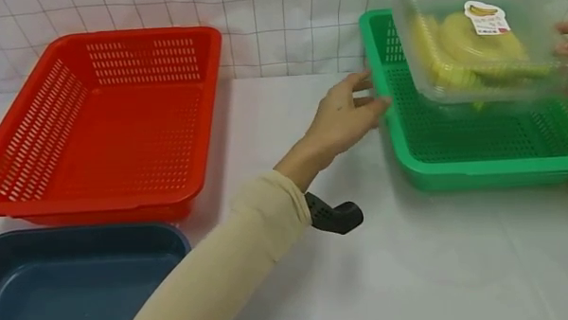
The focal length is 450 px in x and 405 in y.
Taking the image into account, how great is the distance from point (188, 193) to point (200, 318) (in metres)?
0.15

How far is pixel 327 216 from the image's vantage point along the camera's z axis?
42.9 centimetres

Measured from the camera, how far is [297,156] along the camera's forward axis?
435mm

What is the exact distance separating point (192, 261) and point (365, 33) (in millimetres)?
448

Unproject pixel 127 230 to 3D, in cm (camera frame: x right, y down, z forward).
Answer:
(-18.9, 9.3, 57.5)

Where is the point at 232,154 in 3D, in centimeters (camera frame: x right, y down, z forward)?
(-7.3, -0.9, 65.5)

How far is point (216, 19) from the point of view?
67.3 centimetres

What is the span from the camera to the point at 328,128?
0.45 meters

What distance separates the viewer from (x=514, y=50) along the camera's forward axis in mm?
520

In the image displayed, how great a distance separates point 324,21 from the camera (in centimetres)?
69.1

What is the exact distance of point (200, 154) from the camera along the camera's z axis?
0.52 m

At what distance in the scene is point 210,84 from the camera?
603mm

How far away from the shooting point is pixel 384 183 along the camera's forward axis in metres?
0.60

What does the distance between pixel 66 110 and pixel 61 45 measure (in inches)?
4.31

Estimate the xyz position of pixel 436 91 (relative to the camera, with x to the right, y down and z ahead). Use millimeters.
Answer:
(163, -81, 476)
